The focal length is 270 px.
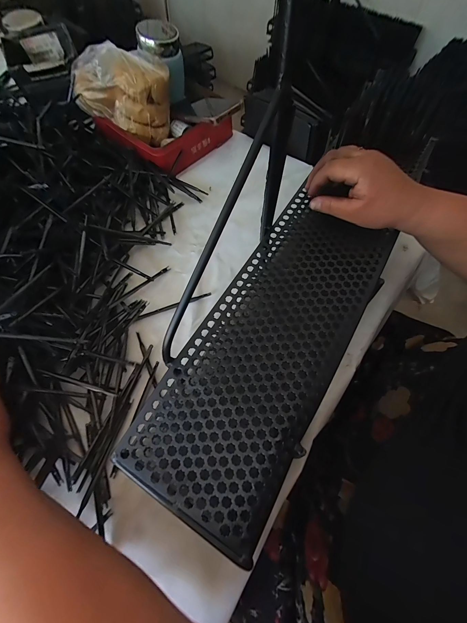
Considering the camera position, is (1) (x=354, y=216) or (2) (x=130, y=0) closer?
(1) (x=354, y=216)

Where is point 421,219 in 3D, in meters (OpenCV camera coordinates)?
(0.210, -0.103, 0.299)

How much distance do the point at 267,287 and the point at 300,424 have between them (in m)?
0.14

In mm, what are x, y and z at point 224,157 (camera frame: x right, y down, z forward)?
(-17, -294, 518)

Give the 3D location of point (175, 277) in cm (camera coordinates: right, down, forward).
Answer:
(-8.7, -5.1, 40.9)

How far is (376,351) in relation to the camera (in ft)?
1.26

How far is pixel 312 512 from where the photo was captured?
0.27 meters

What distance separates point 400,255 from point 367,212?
5.86 inches

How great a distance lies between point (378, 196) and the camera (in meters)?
0.29

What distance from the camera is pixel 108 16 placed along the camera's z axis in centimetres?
116.5

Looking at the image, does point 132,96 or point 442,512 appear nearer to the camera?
point 442,512

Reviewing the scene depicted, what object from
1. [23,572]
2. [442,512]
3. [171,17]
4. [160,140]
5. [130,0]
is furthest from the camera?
[171,17]

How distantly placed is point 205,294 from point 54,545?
28.9cm

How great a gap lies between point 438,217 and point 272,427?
0.946 feet

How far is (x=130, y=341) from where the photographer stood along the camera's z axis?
360mm

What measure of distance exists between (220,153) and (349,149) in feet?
0.97

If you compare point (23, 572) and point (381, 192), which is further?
point (381, 192)

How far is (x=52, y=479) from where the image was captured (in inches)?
11.22

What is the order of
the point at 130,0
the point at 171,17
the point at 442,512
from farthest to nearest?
1. the point at 171,17
2. the point at 130,0
3. the point at 442,512

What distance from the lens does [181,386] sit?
25.7cm

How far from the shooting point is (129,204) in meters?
0.44

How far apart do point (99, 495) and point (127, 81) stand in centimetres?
58.4

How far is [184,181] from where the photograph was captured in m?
0.49
